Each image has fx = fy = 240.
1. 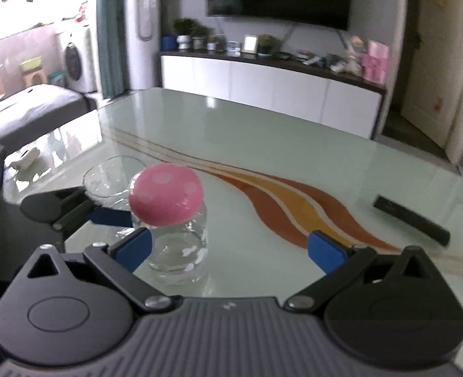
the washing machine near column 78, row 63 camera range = 2.65 m.
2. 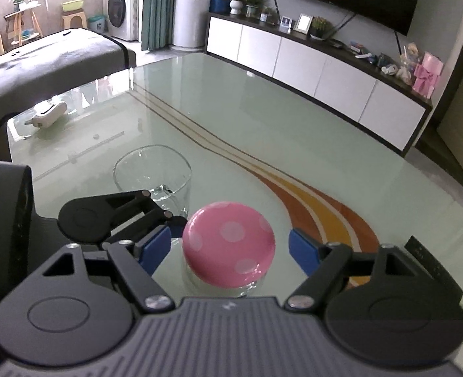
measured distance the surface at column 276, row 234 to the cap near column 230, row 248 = 0.22 m.
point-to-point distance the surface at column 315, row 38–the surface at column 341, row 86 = 0.60 m.
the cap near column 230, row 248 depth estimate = 0.13 m.
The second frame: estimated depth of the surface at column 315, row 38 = 1.88 m.
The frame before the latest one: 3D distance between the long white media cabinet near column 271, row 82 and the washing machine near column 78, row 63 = 2.76 m.
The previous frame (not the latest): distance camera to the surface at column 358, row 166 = 0.50 m.
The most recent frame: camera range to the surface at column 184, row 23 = 2.42 m.
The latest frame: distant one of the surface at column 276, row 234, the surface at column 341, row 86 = The surface at column 341, row 86.
